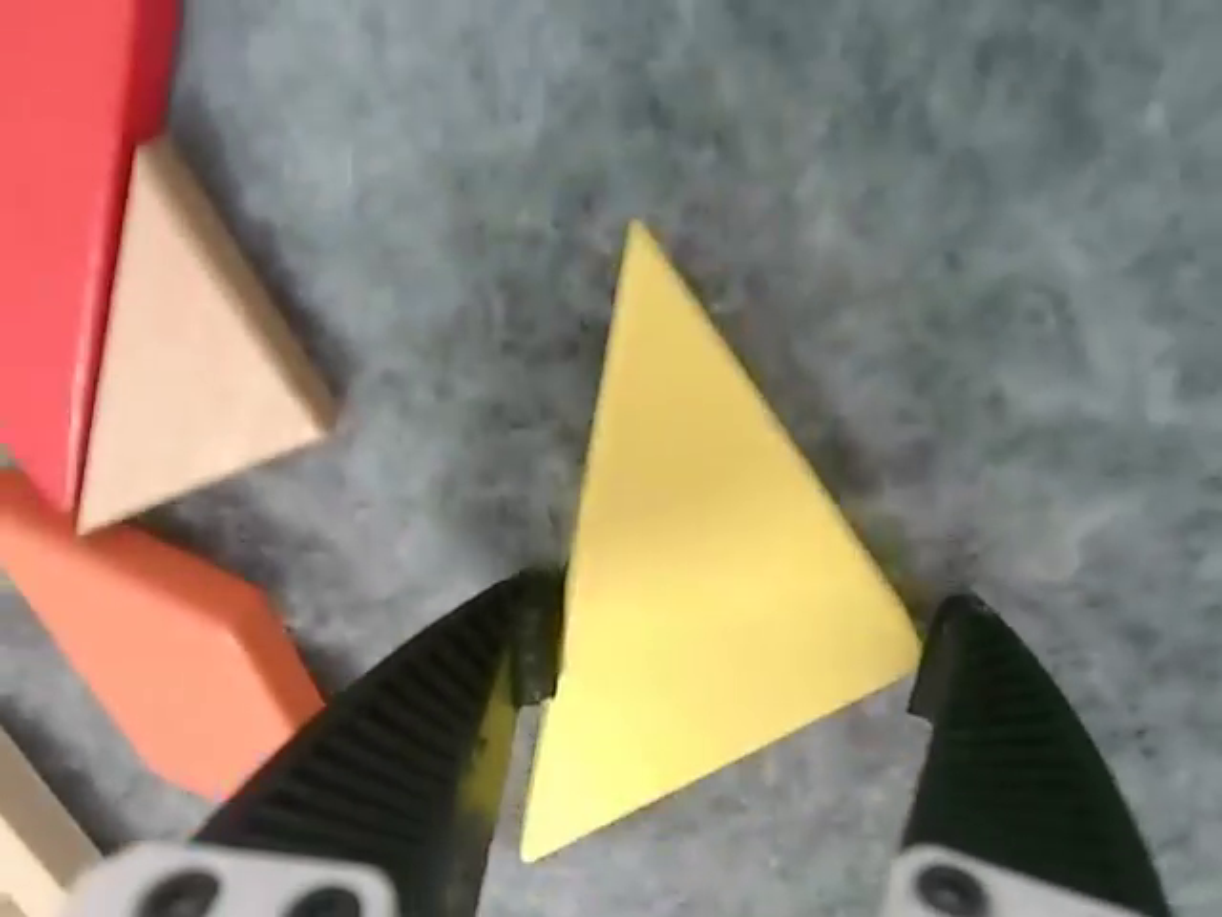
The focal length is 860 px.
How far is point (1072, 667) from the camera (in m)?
0.122
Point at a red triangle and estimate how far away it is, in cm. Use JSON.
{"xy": [67, 170], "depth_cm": 8.5}
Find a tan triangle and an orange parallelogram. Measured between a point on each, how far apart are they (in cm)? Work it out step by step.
Tan triangle: pixel (189, 363), depth ≈ 9.5 cm
Orange parallelogram: pixel (163, 648), depth ≈ 11.1 cm
Gap in the image plane ≈ 3.7 cm
Depth gap = 11.1 − 9.5 = 1.6 cm
Total distance = √(gap in the image plane² + depth gap²) = √(3.7² + 1.6²) = 4.0 cm
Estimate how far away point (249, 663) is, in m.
0.112
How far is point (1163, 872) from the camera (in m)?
0.142
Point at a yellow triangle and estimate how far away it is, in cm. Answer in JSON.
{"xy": [699, 480], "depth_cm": 10.4}
